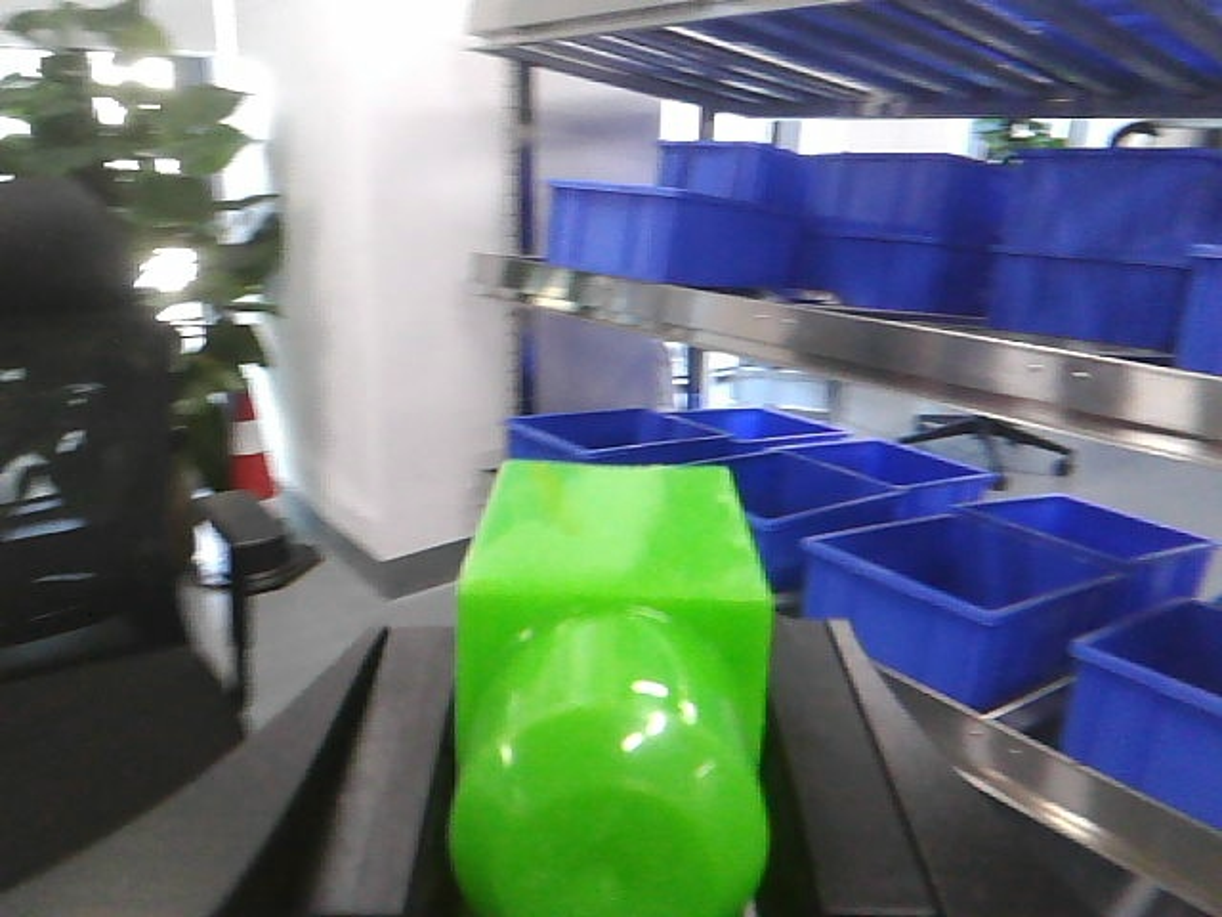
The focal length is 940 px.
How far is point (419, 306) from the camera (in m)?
2.12
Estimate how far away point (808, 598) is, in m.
1.58
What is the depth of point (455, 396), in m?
2.23
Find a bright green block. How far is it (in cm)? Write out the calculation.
Position in the image: (613, 650)
Endpoints: (455, 687), (767, 693)
Span in pixels = sqrt((767 - 455)^2 + (693 - 687)^2) = 312 px
Actual span: about 3.0 cm
Distance from the camera = focal length * actual span / span in pixels = 940 * 3.0 / 312 = 9.0 cm
